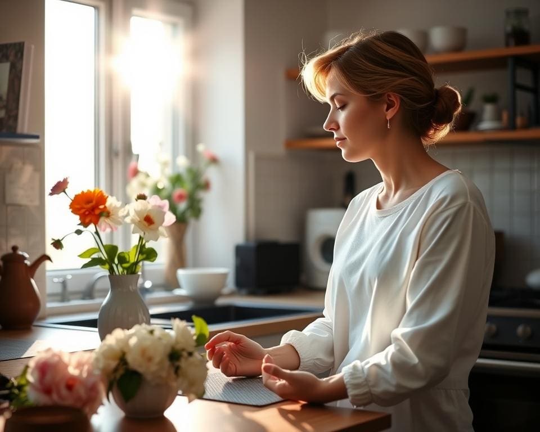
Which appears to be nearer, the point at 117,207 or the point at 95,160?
the point at 117,207

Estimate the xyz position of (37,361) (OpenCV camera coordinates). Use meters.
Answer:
(-0.32, 0.20, 1.10)

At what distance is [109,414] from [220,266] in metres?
2.36

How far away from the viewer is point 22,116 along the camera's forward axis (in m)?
2.49

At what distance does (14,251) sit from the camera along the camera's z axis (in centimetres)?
246

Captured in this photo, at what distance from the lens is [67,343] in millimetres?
2139

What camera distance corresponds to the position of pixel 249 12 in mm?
3572

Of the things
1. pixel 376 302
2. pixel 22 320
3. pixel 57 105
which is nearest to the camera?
pixel 376 302

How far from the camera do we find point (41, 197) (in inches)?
108

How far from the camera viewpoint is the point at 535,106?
3.26 m

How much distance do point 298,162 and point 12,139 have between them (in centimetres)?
168

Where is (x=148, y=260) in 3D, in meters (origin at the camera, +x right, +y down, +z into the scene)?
(-0.29, 0.11, 1.92)

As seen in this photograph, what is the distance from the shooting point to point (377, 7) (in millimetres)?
3873

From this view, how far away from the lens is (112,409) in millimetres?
1341

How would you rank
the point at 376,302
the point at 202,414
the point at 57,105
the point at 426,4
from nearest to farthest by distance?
1. the point at 202,414
2. the point at 376,302
3. the point at 57,105
4. the point at 426,4

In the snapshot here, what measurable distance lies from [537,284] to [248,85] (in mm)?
1481

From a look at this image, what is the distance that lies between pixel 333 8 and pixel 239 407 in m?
3.01

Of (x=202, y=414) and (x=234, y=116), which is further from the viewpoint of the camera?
(x=234, y=116)

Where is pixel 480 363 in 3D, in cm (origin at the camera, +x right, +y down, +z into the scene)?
(73, 51, 281)

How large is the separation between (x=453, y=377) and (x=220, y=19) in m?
2.47

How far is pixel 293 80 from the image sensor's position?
3.79 m

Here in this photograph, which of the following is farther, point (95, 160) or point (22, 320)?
point (95, 160)

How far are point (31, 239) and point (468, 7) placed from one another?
2179 mm
